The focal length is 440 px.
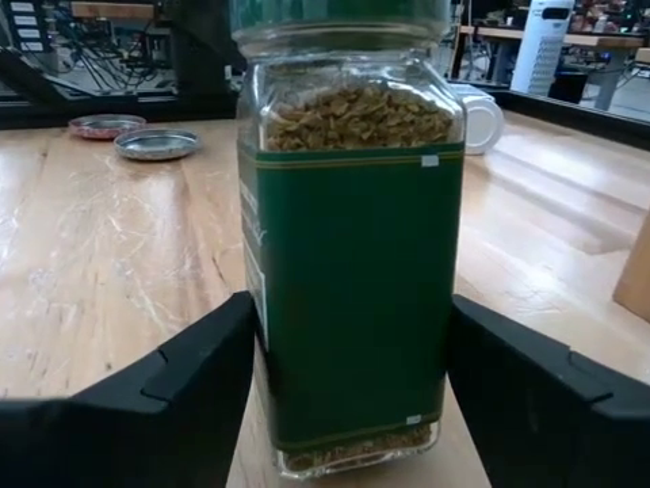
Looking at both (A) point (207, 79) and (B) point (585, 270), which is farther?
(A) point (207, 79)

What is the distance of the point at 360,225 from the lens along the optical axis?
8.4 centimetres

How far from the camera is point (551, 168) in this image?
13.60 inches

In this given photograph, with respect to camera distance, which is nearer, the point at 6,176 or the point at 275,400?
the point at 275,400

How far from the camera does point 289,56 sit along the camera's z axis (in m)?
0.08

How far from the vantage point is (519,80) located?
6.475ft

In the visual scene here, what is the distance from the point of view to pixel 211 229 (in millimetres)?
223

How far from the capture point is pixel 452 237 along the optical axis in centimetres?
9.1

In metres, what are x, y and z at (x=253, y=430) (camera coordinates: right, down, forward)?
(-0.019, 0.051, 0.119)

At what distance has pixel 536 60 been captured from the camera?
6.168ft

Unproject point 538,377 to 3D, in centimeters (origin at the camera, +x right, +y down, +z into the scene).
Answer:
(3.2, 2.0, 6.8)

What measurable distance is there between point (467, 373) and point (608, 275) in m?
0.15

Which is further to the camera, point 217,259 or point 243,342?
point 217,259

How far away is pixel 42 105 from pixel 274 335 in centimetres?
39.6

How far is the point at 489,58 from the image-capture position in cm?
363.8

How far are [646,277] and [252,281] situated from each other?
0.517 ft

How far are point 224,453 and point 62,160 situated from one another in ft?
0.97
